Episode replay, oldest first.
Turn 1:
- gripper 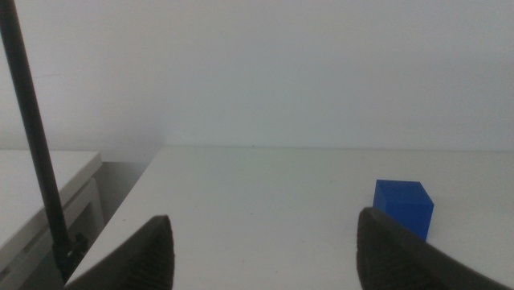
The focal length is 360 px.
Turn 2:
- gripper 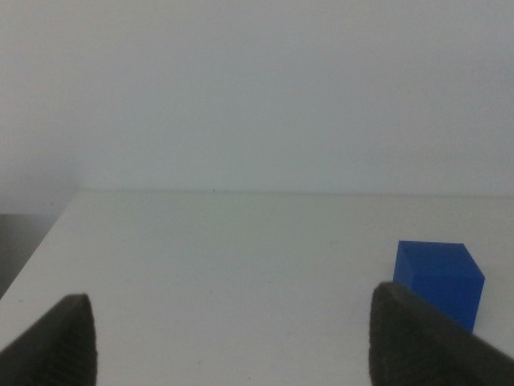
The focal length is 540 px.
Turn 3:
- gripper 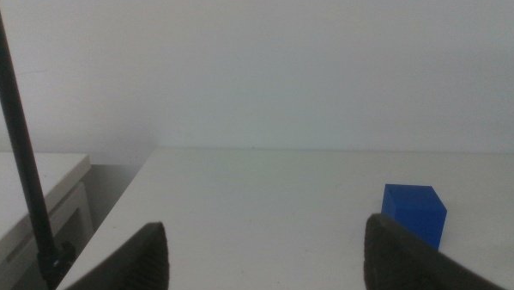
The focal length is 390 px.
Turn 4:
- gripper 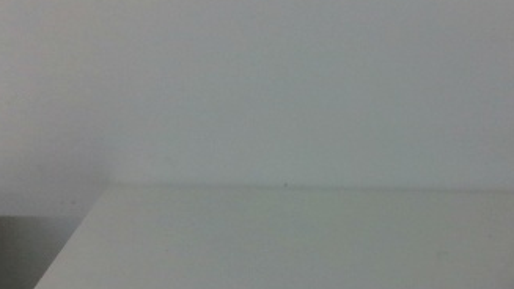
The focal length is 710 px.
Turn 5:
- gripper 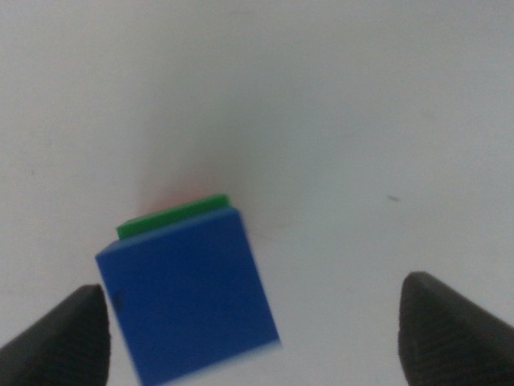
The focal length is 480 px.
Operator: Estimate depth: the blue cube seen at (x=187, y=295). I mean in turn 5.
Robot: approx. 19 centimetres
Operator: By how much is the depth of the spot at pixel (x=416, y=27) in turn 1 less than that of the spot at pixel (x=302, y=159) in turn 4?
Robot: 9 centimetres
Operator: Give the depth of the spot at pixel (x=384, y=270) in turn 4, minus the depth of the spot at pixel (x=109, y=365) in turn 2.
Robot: 13 centimetres
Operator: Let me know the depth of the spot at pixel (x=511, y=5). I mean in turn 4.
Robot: approx. 59 centimetres
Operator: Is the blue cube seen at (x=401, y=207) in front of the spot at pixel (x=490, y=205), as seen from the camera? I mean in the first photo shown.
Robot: yes
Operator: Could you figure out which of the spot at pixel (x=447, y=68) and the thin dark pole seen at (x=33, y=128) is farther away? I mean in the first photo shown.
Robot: the spot at pixel (x=447, y=68)
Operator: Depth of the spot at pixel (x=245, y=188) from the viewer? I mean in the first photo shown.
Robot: approx. 54 centimetres
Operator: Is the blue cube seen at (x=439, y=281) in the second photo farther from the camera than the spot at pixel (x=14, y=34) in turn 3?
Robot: no
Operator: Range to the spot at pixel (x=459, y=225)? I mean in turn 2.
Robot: approx. 60 centimetres
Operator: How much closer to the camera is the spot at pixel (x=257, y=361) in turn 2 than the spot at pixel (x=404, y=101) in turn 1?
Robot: 22 centimetres
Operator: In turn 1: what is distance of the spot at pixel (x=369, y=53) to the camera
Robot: approx. 59 centimetres
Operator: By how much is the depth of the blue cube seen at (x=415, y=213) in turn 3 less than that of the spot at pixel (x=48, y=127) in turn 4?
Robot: 30 centimetres
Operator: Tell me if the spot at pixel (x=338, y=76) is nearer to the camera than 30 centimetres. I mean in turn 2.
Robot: no
